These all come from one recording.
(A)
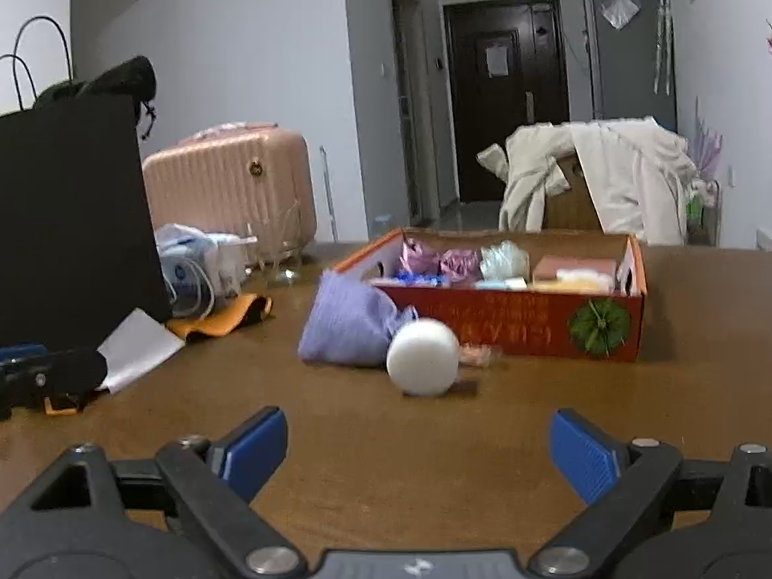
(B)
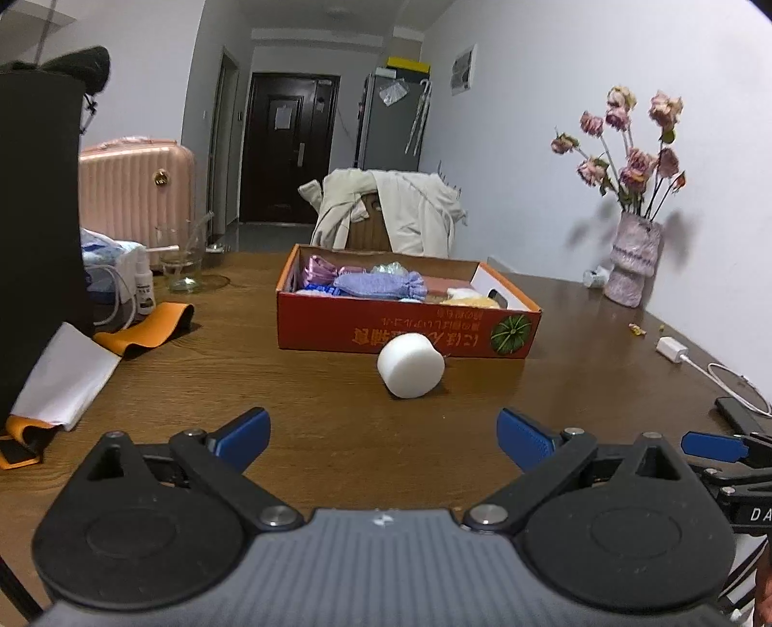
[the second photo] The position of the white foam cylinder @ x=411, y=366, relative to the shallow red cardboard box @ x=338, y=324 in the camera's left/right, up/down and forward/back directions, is 3.0 in right, 1.5 in down and 2.6 in back.
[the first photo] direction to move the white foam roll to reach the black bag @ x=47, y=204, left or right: left
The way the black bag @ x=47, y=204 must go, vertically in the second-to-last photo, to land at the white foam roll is down.
